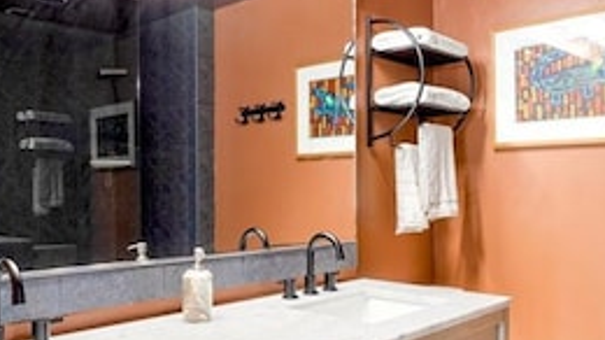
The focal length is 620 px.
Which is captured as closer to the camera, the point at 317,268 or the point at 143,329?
the point at 143,329

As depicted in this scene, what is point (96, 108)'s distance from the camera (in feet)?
5.09

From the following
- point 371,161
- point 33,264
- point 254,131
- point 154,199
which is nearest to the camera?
point 33,264

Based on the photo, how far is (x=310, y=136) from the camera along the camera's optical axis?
222 centimetres

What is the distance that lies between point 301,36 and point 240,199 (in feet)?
2.15

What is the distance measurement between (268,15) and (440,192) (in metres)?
0.99

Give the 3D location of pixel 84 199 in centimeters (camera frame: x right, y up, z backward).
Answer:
(-54, -7, -150)

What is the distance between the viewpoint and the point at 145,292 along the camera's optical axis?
5.22ft

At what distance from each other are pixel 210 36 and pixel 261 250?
68 cm

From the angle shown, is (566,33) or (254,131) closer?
(254,131)

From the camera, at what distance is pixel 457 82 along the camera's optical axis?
2848 mm

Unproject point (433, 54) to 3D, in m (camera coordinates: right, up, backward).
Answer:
(0.51, 0.45, -2.62)

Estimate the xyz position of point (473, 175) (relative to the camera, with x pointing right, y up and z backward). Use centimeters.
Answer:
(73, -4, -279)

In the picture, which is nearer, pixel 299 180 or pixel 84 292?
pixel 84 292

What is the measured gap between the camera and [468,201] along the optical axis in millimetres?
2796

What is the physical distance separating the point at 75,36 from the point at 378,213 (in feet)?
4.49

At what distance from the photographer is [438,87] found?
2.70 meters

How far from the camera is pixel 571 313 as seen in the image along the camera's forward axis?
8.29 feet

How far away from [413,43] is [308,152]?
0.59m

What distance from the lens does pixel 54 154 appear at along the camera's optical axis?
1445 millimetres

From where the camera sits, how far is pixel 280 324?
1547 mm

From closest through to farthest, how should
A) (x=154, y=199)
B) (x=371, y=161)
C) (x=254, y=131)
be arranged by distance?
(x=154, y=199)
(x=254, y=131)
(x=371, y=161)

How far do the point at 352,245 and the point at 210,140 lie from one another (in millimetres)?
779
